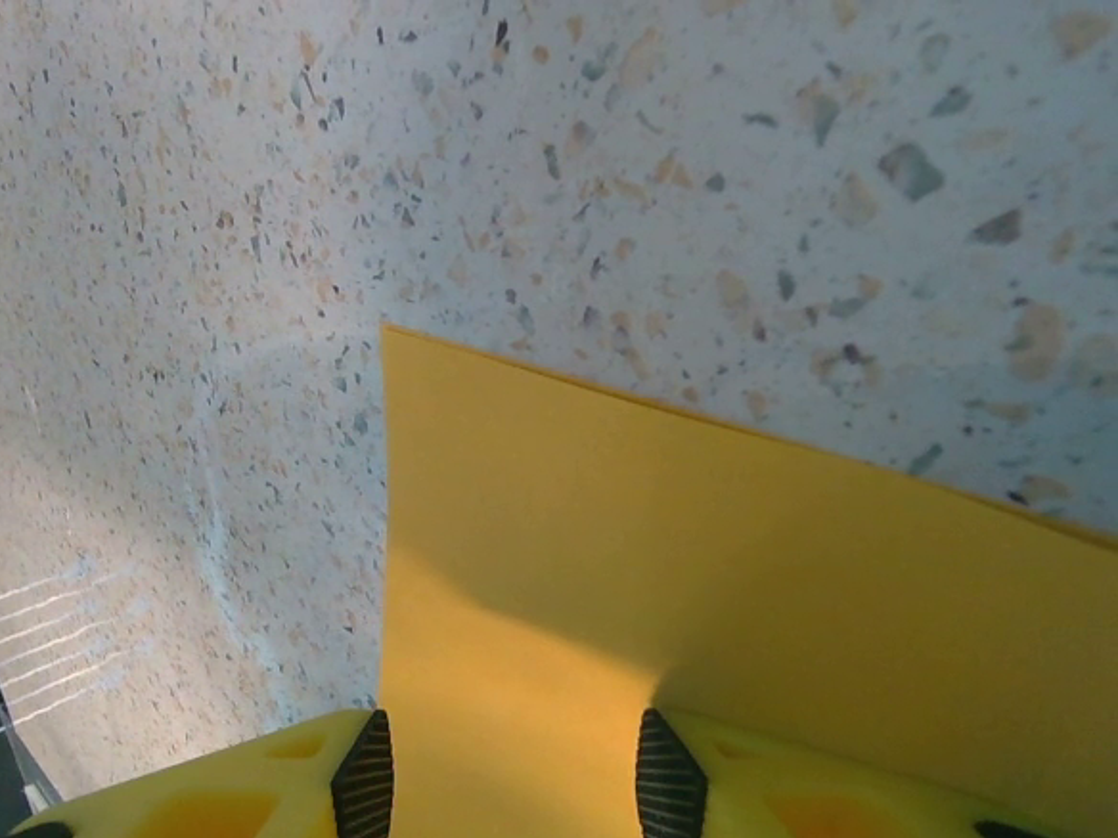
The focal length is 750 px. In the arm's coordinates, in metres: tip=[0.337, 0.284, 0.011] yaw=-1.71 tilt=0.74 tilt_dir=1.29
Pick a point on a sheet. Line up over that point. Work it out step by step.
Sheet: pixel (659, 555)
Where the gripper would land: (571, 703)
Gap right in the picture ≈ 0.011 m
Gap up in the picture ≈ 0.027 m
Picture right, in the arm's axes = (cos(yaw), sin(yaw)) = (cos(-1.71), sin(-1.71)) = (-0.139, -0.990)
Picture up, in the arm's axes = (-sin(yaw), cos(yaw)) = (0.990, -0.139)
Move = gap right × picture right + gap up × picture up = 0.011 × (-0.139, -0.990) + 0.027 × (0.990, -0.139) = (0.025, -0.015) m
Goal = tip + move = (0.337, 0.284) + (0.025, -0.015) = (0.362, 0.269) m
Length of the move = √(0.025² + (-0.015)²) = 0.029 m
Lined up before the move (within 0.02 m)? 0.029 ≥ 0.02, so no
